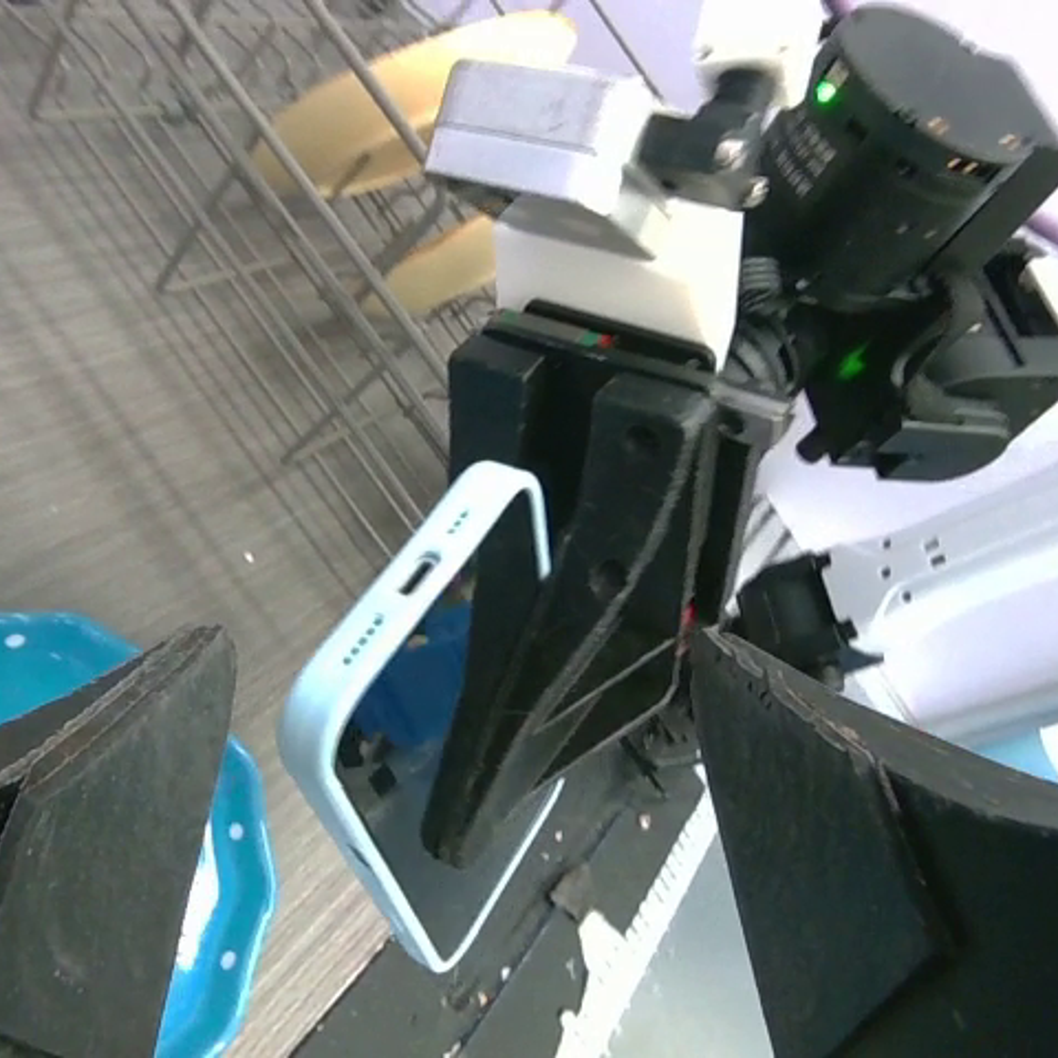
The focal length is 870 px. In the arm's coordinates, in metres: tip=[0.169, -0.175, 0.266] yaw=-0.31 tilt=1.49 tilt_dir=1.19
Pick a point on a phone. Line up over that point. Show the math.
Phone: pixel (386, 649)
Going straight down, the gripper lands at: (16, 892)
Gap right in the picture ≈ -0.010 m (measured in the arm's xy plane; from this camera angle, the point appears right of the landing spot)
Gap up in the picture ≈ -0.002 m
Picture right, in the arm's axes = (cos(yaw), sin(yaw)) = (cos(-0.31), sin(-0.31)) = (0.952, -0.305)
Picture up, in the arm's axes = (-sin(yaw), cos(yaw)) = (0.305, 0.952)
Move = gap right × picture right + gap up × picture up = -0.010 × (0.952, -0.305) + (-0.002) × (0.305, 0.952) = (-0.010, 0.001) m
Goal = tip + move = (0.169, -0.175) + (-0.010, 0.001) = (0.159, -0.174) m
Distance to move = √((-0.010)² + 0.001²) = 0.010 m
Lined up before the move (within 0.02 m)? 0.010 < 0.02, so yes
